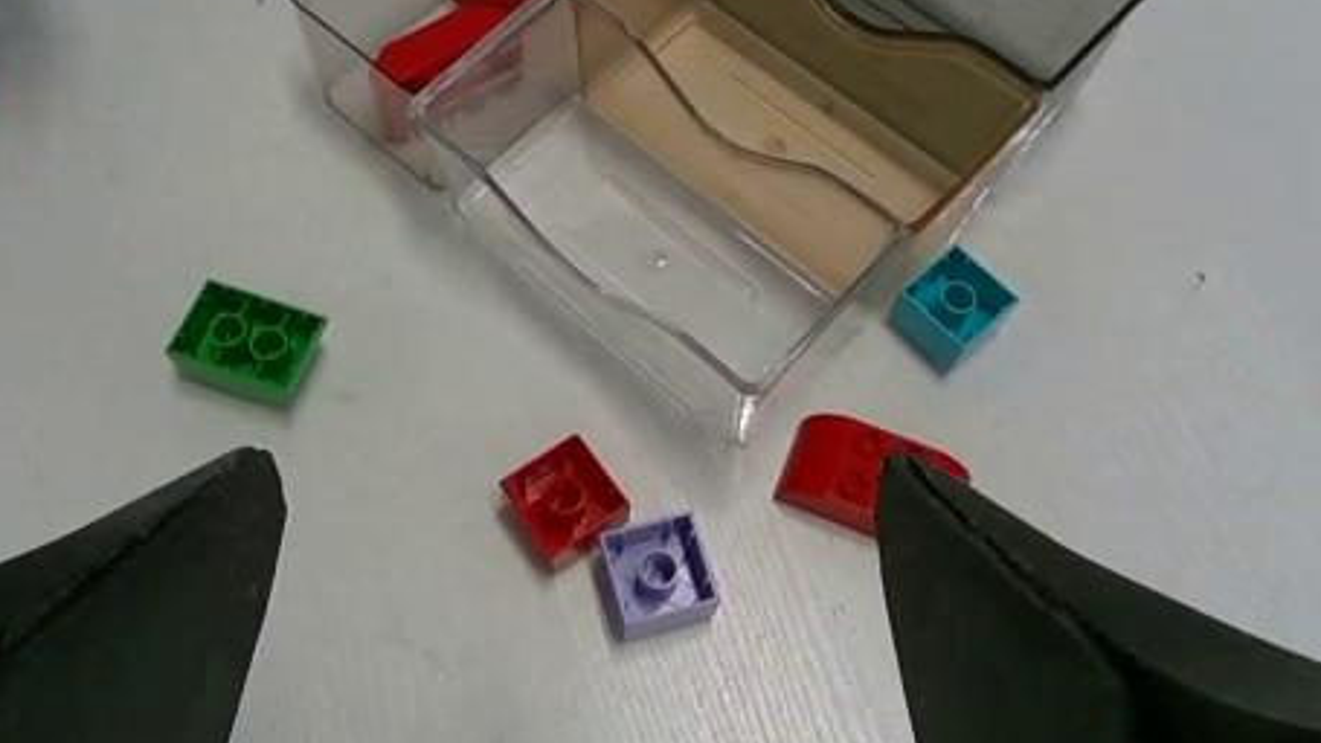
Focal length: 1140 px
Prompt: Scanning the image from right to left, is the purple lego at (660,570) passed before the green lego at (251,338)?
(a) no
(b) yes
Response: b

Prompt: If the green lego at (251,338) were pushed directly away from the small red lego at (561,500), would it move to the right or left in the image?
(a) right
(b) left
Response: b

Prompt: If the image is covered over from the top downward, is the purple lego at (660,570) hidden before the green lego at (251,338)?
(a) no
(b) yes
Response: a

